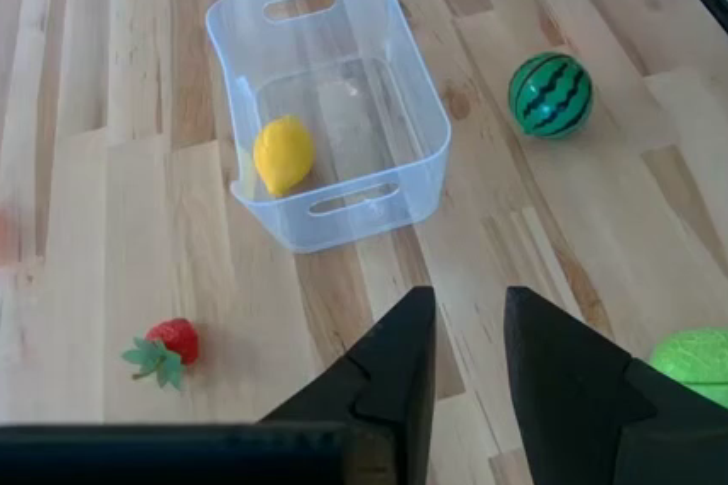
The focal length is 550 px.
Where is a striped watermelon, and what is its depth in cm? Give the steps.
Position in the image: (551, 84)
Endpoints: (550, 53), (550, 136)
Span in pixels = 136 − 53 = 83 px
Real span ≈ 6.0 cm
Distance = focal length × real span ÷ span in pixels = 550 × 6.0 ÷ 83 = 39.8 cm
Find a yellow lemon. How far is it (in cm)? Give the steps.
Position in the image: (283, 152)
Endpoints: (268, 123), (298, 183)
Span in pixels = √((298 − 268)² + (183 − 123)²) = 67 px
Real span ≈ 4.7 cm
Distance = focal length × real span ÷ span in pixels = 550 × 4.7 ÷ 67 = 38.6 cm
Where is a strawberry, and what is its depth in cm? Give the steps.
Position in the image: (165, 351)
Endpoints: (142, 338), (188, 364)
Span in pixels = √((188 − 142)² + (364 − 338)²) = 53 px
Real span ≈ 3.2 cm
Distance = focal length × real span ÷ span in pixels = 550 × 3.2 ÷ 53 = 33.2 cm
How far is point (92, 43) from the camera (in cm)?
51.4
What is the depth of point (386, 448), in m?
0.040
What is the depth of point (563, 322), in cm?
8.9
